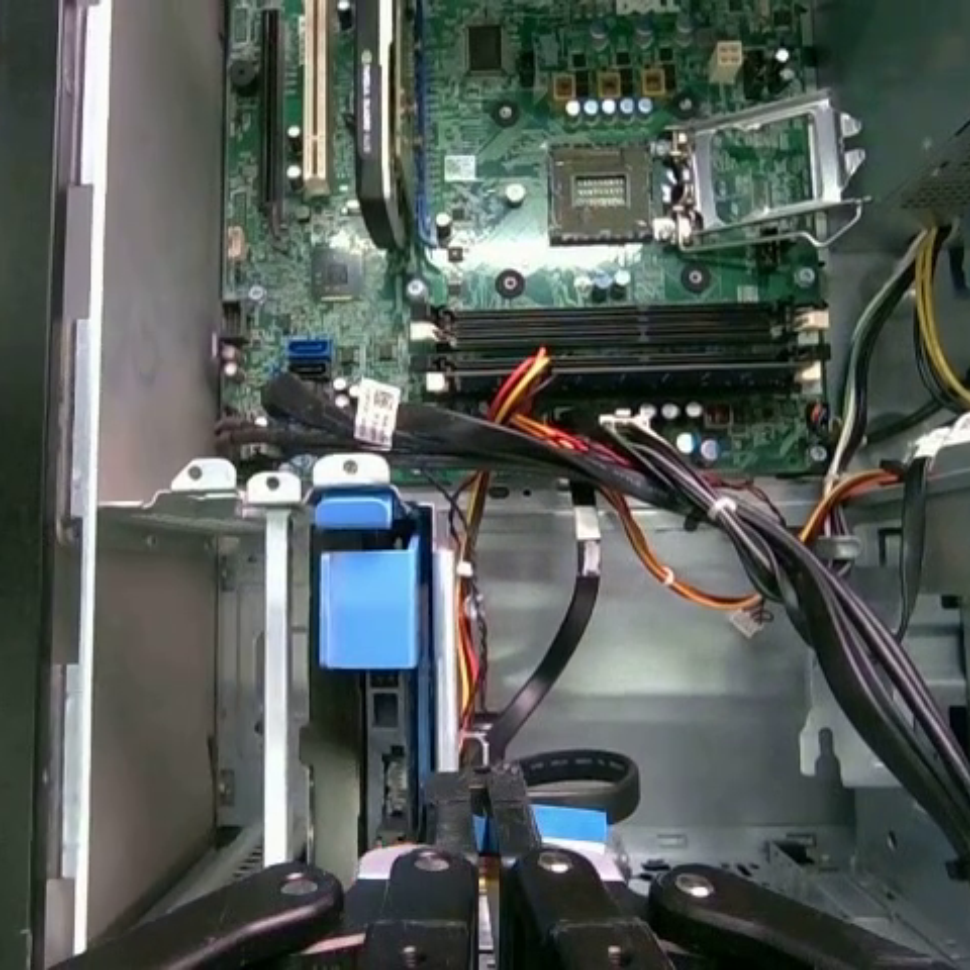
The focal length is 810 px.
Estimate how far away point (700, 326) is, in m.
0.31
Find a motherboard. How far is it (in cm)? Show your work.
Pixel: (455, 186)
Edges: (225, 237), (793, 237)
Size in pixels = 793 − 225 = 568 px
True size ≈ 22.8 cm
Depth = focal length × true size / size in pixels = 810 × 22.8 / 568 = 32.5 cm
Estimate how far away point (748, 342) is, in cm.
31.4
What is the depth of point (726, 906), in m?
0.10
